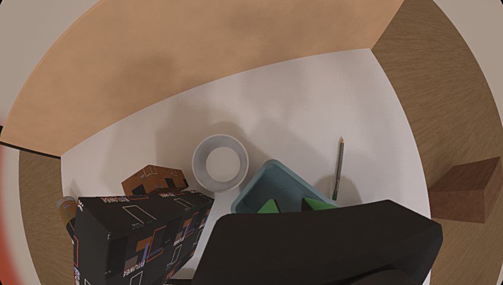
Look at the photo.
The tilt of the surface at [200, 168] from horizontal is 58°.
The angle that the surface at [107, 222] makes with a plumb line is 0°.
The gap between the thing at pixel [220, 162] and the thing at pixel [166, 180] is 2.8 cm.
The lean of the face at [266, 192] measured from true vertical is 90°.
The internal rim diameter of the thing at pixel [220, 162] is 8.3 cm.
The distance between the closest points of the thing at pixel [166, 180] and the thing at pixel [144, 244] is 1.2 cm.
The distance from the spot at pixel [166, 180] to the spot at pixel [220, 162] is 9.2 cm.
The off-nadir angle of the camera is 13°.
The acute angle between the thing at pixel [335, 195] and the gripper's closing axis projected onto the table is 78°.
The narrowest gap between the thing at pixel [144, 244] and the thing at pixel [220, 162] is 1.5 cm.
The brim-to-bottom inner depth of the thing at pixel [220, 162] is 2.3 cm.
